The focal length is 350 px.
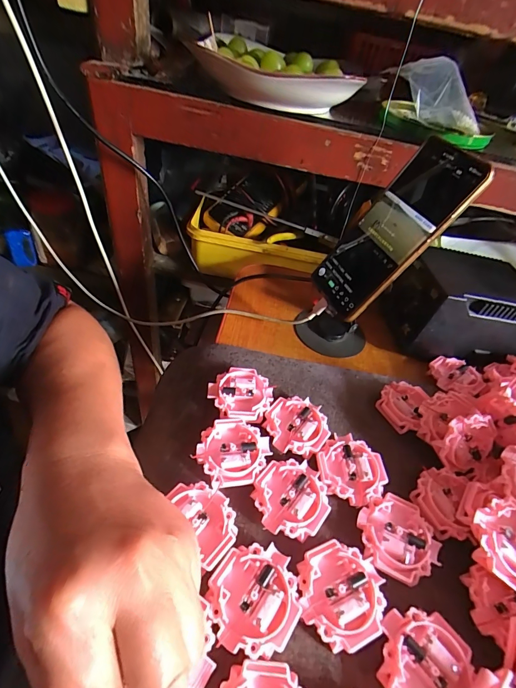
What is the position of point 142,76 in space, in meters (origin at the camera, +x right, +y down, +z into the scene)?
(-0.124, -0.287, 0.376)

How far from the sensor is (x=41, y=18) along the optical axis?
364 mm

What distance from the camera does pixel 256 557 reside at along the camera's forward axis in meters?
0.218

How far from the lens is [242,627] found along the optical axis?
7.68 inches

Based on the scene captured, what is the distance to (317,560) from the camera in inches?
8.86

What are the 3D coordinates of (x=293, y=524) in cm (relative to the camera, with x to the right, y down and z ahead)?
(2.4, 12.1, 23.4)

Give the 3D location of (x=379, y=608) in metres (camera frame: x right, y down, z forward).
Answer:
(0.073, 0.159, 0.210)

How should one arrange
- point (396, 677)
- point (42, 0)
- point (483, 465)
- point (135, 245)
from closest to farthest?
point (396, 677)
point (483, 465)
point (42, 0)
point (135, 245)

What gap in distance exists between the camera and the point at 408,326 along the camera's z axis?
0.394 meters

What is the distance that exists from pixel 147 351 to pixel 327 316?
1.209 ft

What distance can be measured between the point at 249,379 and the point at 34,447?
0.166 meters

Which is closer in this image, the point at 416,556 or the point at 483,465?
the point at 416,556

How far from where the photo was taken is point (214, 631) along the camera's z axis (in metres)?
0.192

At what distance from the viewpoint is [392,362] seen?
15.52 inches

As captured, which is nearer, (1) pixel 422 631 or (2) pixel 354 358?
(1) pixel 422 631

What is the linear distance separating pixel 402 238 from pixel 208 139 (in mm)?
239

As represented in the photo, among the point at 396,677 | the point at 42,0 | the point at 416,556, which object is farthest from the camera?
the point at 42,0

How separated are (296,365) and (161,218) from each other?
354mm

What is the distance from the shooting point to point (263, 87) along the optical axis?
34.0 cm

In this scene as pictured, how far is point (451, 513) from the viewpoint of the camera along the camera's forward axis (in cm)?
25.7

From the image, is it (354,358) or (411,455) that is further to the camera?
(354,358)

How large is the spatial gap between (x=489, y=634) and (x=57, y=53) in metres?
0.629

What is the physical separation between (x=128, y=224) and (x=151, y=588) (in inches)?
17.64
